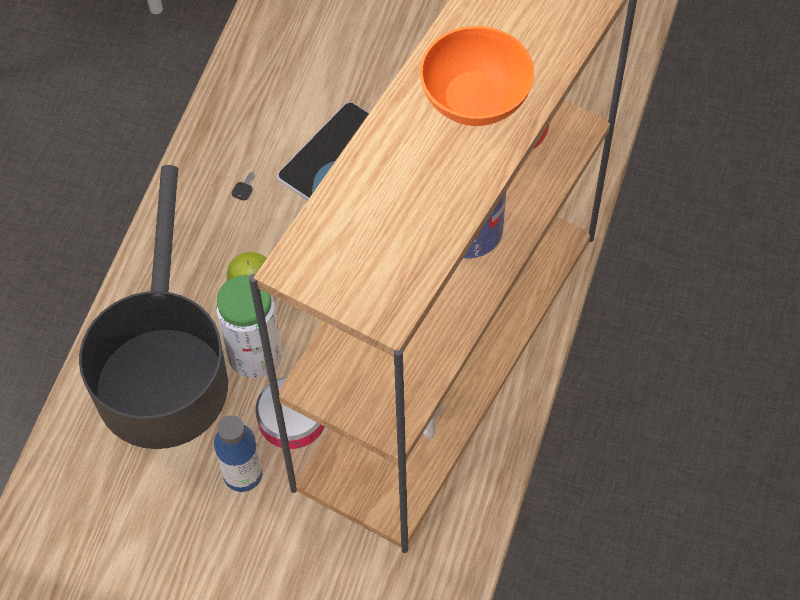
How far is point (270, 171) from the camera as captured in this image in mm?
2127

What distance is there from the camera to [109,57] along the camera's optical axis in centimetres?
335.3

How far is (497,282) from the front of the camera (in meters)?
1.74

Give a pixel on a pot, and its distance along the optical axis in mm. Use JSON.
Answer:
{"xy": [156, 354], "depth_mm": 1993}

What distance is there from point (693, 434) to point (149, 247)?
1250 millimetres

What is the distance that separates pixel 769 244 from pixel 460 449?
1394 millimetres

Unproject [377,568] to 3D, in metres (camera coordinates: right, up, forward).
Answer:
(-0.026, -0.314, 1.859)

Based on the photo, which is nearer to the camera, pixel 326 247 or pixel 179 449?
pixel 326 247

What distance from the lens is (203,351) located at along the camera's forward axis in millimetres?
1994

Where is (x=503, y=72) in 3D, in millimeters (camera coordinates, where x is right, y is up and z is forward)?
(101, 222, 1551)

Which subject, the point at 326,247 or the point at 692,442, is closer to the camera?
the point at 326,247

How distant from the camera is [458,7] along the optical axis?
5.262ft

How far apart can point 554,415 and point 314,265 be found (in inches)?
60.77

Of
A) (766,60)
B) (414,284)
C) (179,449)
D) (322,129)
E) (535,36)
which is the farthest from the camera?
(766,60)

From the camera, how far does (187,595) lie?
184.6 centimetres

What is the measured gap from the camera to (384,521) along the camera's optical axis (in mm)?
1870

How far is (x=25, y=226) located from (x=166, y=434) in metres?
1.37

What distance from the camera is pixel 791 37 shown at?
3.35 m

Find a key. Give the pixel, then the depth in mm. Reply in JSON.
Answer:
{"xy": [243, 188], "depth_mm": 2112}
